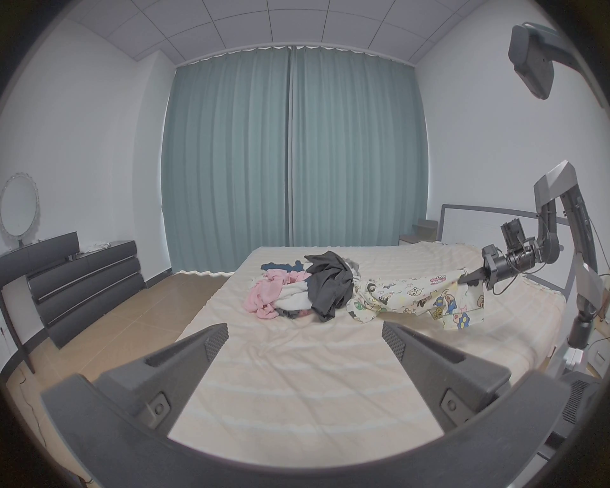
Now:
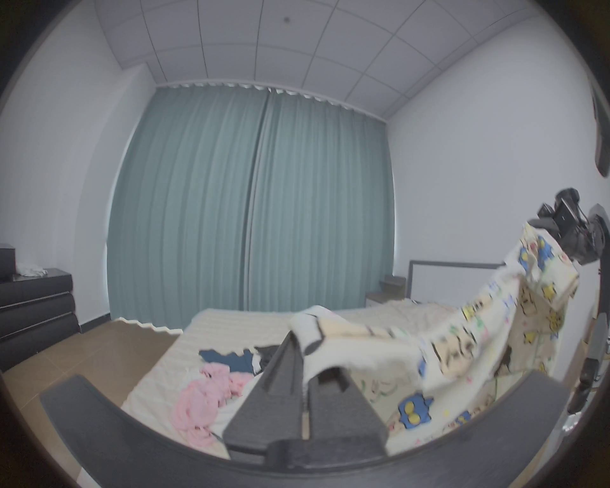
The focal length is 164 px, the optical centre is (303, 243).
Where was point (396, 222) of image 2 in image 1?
[430, 167]
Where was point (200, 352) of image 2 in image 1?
[262, 266]
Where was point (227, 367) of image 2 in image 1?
[284, 270]
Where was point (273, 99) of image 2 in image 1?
[295, 55]
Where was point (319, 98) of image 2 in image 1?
[341, 48]
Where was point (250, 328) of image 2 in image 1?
[298, 255]
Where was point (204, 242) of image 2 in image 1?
[252, 193]
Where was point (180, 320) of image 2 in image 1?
[235, 263]
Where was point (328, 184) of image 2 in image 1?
[360, 131]
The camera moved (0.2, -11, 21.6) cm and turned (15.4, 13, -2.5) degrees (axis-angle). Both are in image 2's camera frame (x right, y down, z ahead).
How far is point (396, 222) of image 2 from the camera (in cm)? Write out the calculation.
Same point in image 1: (430, 167)
Lens distortion: too large to triangulate
Estimated depth: about 190.6 cm
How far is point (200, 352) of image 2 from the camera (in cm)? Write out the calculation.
Same point in image 1: (262, 266)
Lens distortion: too large to triangulate
Estimated depth: about 51.3 cm
